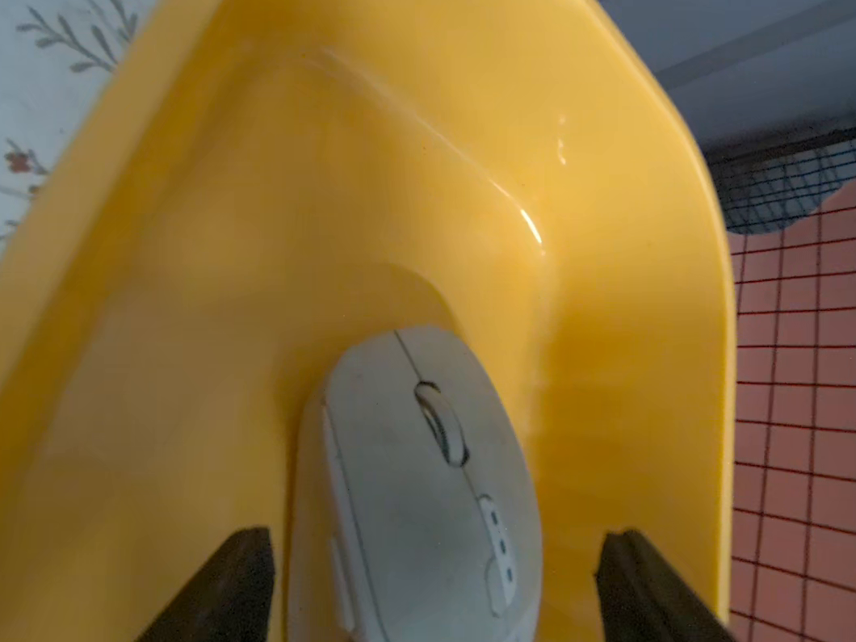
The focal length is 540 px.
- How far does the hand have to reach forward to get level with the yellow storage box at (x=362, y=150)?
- 8.3 centimeters along the approach axis.
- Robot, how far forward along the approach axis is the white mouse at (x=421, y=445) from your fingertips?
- 2.2 centimeters.
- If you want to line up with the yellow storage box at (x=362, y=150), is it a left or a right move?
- Should be left.
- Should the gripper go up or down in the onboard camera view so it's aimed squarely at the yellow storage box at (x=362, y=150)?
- Move up in the image.
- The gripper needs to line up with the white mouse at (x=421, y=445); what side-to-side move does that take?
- For the white mouse at (x=421, y=445): 0.5 centimeters to the left.
